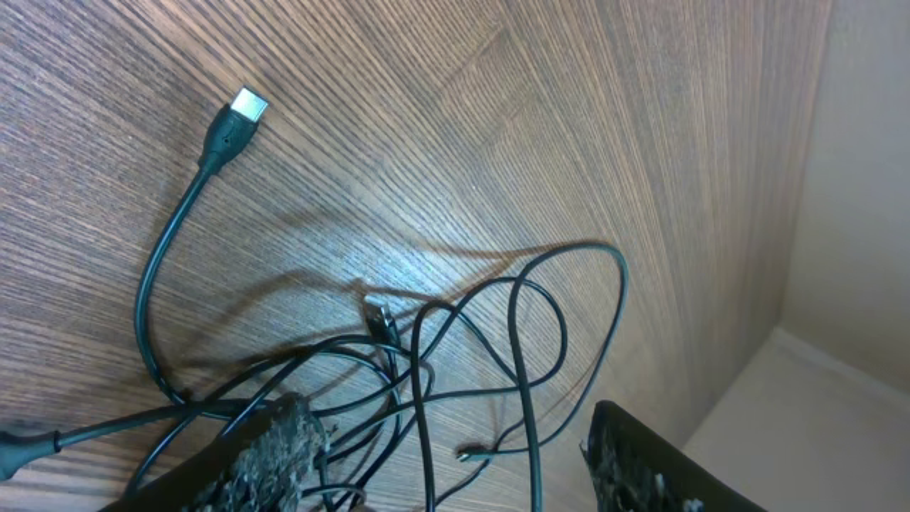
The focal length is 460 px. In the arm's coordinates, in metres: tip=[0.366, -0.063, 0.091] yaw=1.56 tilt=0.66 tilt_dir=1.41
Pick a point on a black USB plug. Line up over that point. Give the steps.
Black USB plug: pixel (232, 128)
Where the gripper would land: (275, 226)
Gap right in the picture ≈ -0.007 m
Gap up in the picture ≈ 0.038 m
Picture right, in the arm's axes = (cos(yaw), sin(yaw)) = (cos(1.56), sin(1.56)) = (0.011, 1.000)
Picture up, in the arm's axes = (-sin(yaw), cos(yaw)) = (-1.000, 0.011)
Move = gap right * picture right + gap up * picture up = -0.007 * (0.011, 1.000) + 0.038 * (-1.000, 0.011) = (-0.038, -0.007) m
New position = tip + move = (0.366, -0.063) + (-0.038, -0.007) = (0.328, -0.070) m
Distance to move = sqrt((-0.038)^2 + (-0.007)^2) = 0.039 m
Lined up before the move (within 0.02 m)? 0.039 >= 0.02, so no
